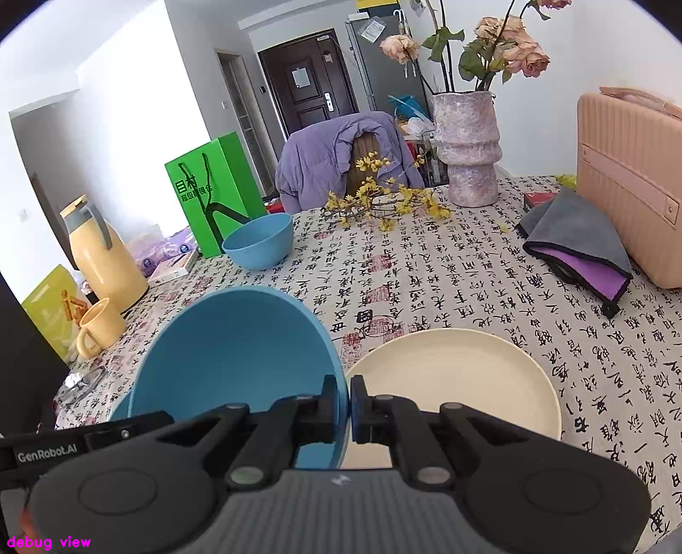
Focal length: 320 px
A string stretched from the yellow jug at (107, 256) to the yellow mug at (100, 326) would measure 17.9 cm.
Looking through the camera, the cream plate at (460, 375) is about 28.5 cm away.
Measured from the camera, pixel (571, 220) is 35.6 cm away.
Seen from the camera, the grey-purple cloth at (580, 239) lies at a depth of 32.8 cm.
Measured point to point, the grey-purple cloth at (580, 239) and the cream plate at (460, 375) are 26.1 cm apart.
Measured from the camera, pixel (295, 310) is 15.4 cm away.
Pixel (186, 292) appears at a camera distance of 62.0 cm.
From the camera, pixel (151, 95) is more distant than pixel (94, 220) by 150.5 cm.
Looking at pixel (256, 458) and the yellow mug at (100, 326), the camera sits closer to pixel (256, 458).
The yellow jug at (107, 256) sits 58.6 cm from the camera.
